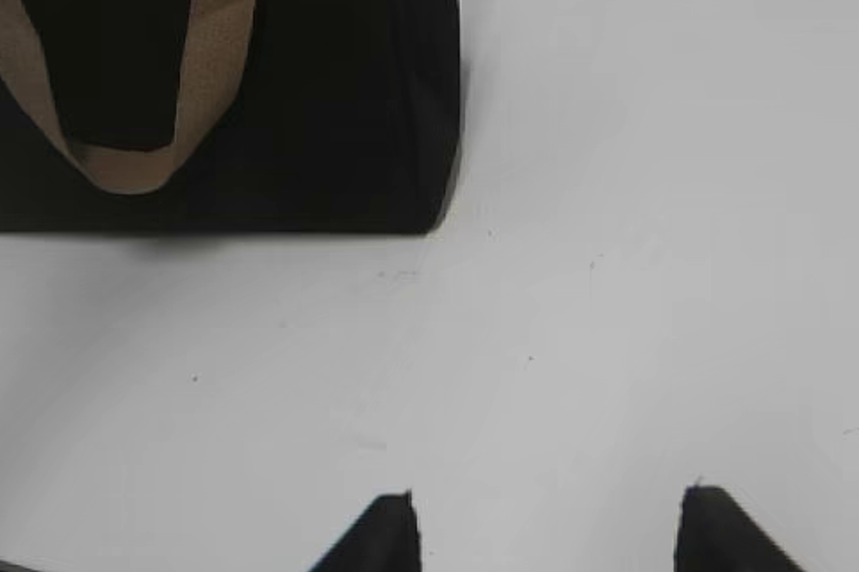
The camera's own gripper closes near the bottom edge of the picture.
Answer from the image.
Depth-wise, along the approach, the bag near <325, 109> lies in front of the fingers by 310 mm.
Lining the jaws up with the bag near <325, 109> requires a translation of 96 mm to the left and 21 mm up.
